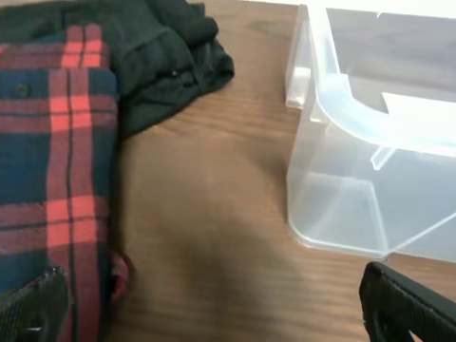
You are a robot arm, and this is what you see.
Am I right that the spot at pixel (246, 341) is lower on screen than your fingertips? Yes.
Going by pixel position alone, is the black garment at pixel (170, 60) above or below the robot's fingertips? In the picture, the black garment at pixel (170, 60) is above the robot's fingertips.
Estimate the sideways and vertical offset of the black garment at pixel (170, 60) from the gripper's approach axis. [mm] The gripper should go 37 millimetres to the left and 36 millimetres up.
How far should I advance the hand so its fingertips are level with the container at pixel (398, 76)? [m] Around 0.323 metres forward.
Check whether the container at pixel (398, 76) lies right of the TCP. Yes.
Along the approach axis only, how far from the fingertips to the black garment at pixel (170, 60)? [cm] About 25.9 centimetres along the axis.
